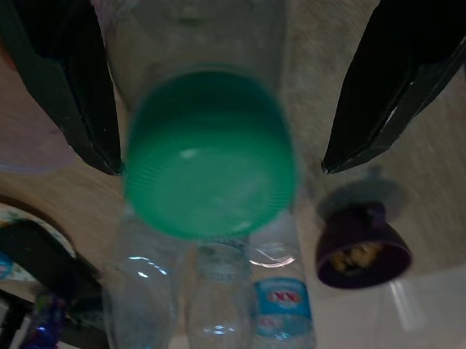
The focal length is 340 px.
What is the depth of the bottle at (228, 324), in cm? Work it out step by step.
Actual span ≈ 5.2 cm
Edge pixels: (186, 322), (254, 326)
Span in the image = √((254 - 186)² + (326 - 322)²) = 68 px
Distance from the camera = focal length × actual span / span in the image = 340 × 5.2 / 68 = 26.0 cm
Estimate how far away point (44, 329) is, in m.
0.508
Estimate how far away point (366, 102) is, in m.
0.082
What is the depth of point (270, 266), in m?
0.317
